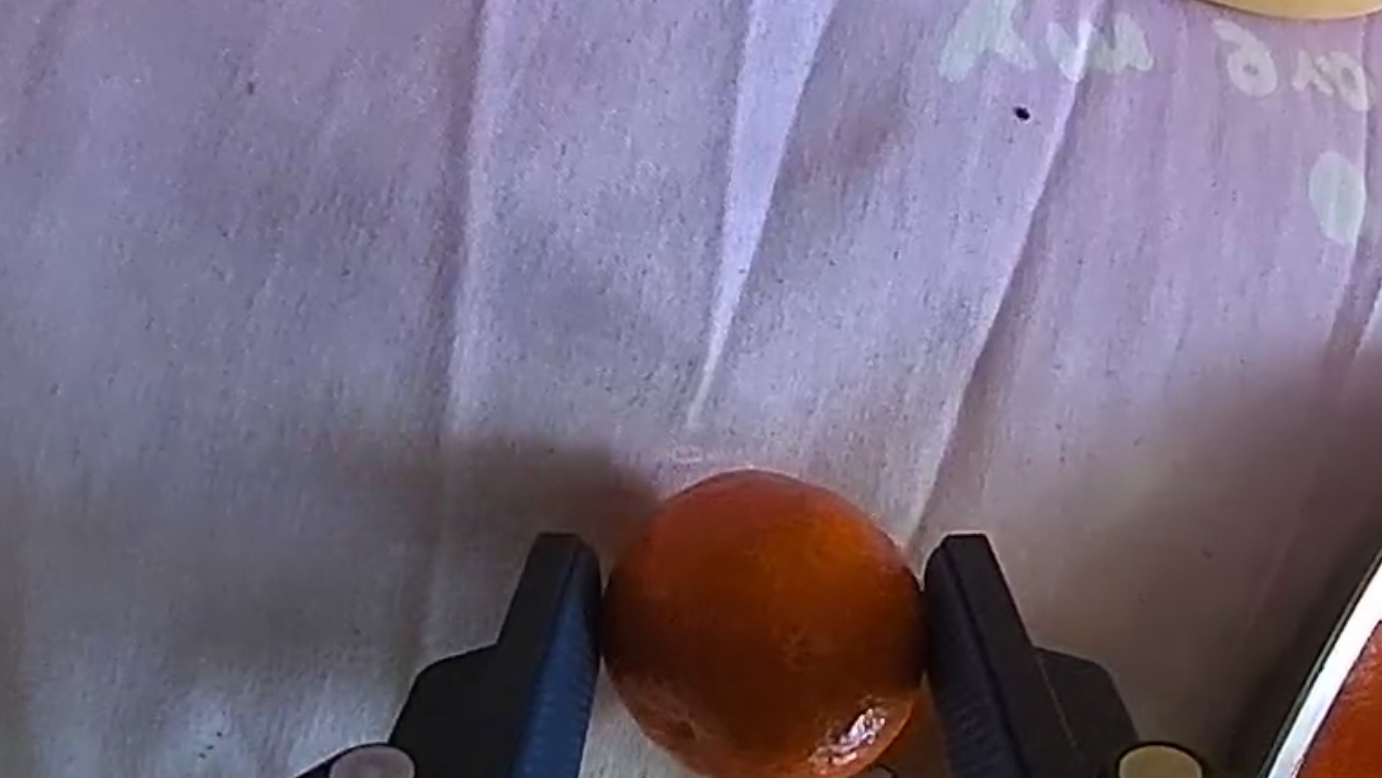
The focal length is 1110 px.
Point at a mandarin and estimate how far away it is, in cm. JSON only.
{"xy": [760, 626], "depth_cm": 11.1}
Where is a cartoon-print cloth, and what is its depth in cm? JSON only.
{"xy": [78, 64], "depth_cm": 11.2}
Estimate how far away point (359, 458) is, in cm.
12.3
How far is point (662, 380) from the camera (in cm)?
13.9
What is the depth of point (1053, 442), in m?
0.163
